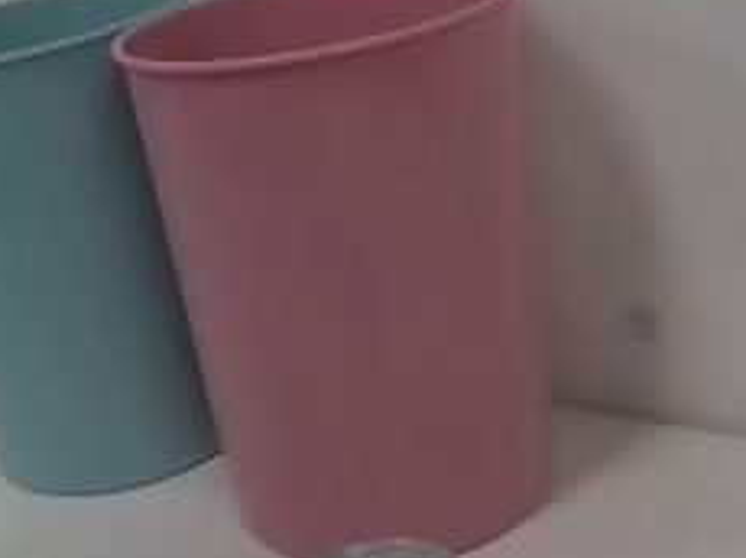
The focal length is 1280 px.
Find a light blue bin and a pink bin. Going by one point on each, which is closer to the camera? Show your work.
Light blue bin: at (30, 186), depth ≈ 56.5 cm
Pink bin: at (348, 209), depth ≈ 46.8 cm
Comparison: 46.8 < 56.5
Closer: pink bin
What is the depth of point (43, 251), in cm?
57.8
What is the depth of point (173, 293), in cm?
60.9
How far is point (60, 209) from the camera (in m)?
0.571
